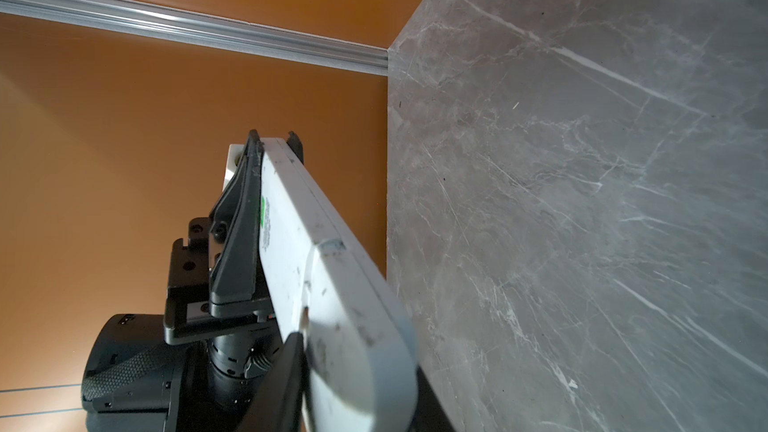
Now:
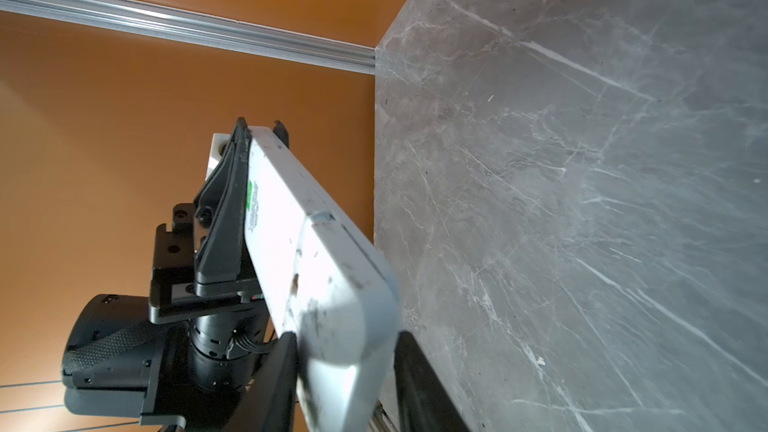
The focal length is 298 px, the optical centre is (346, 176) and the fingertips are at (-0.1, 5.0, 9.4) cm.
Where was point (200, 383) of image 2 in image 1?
[220, 402]
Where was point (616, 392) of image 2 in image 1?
[660, 425]
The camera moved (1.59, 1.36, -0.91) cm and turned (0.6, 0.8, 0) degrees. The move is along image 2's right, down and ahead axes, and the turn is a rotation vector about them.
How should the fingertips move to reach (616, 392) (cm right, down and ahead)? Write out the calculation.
In image 1: (660, 425)
Lens distortion: small
With the camera's turn undone = (660, 425) rotated by (-0.6, -0.8, 0) degrees = (654, 427)
Disparity in x = 654 − 616 = 38 px
Pixels from centre = 654 − 346 = 308 px
Depth = (focal length × move right − pixels from centre × move ahead) ÷ disparity = (298 × 1.59 − 308 × (-0.91)) ÷ 38 = (473.82 − (-280.28)) ÷ 38 = 754.1 ÷ 38 = 19.8 cm
Right of the camera ≈ 18.0 cm
Down from the camera ≈ 13.5 cm
From the fingertips = (right, down, depth) − fingertips = (18.0, 13.5, 19.8) − (-0.1, 5.0, 9.4) = (18.1, 8.5, 10.4) cm
Is that point where the fingertips would close? no
